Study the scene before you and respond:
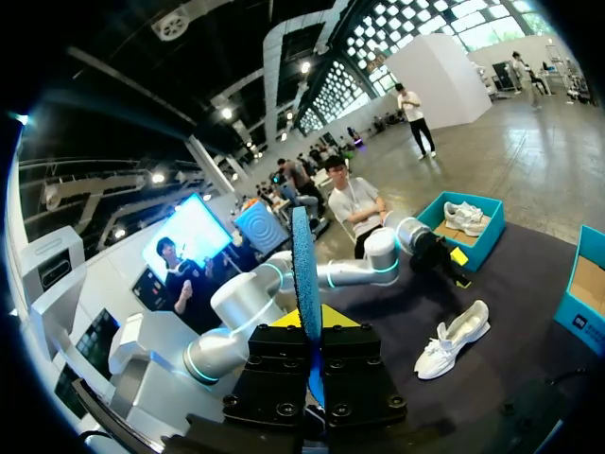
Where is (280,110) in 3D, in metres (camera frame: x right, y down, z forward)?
(-1.343, -4.605, 6.404)

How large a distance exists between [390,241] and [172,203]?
681.0 centimetres

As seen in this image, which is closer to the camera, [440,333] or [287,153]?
[440,333]

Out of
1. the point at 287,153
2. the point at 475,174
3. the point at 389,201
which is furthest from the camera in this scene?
the point at 287,153

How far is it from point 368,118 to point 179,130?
6.571 metres

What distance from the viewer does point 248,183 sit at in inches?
271.83

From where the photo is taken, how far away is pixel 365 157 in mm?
6253

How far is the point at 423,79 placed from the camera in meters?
3.799

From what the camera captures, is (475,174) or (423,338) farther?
(475,174)

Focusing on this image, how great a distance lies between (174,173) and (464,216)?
23.956 ft

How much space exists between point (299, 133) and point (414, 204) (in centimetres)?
571.2

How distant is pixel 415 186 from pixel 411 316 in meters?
2.989

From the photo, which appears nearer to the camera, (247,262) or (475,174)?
(475,174)

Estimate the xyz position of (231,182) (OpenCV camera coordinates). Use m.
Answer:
(-3.135, -1.864, 6.731)

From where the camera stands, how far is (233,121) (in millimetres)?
5767

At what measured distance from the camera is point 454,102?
11.910 feet

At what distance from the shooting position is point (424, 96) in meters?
4.230

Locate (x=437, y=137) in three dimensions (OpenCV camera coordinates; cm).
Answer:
(334.3, -261.6, 429.3)

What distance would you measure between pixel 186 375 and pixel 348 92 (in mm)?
8226

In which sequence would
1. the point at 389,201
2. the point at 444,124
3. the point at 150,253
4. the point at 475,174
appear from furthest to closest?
the point at 444,124 → the point at 389,201 → the point at 475,174 → the point at 150,253

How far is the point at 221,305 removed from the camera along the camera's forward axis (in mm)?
356

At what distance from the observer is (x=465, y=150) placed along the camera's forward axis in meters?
2.846

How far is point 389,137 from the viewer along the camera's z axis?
635.4 centimetres
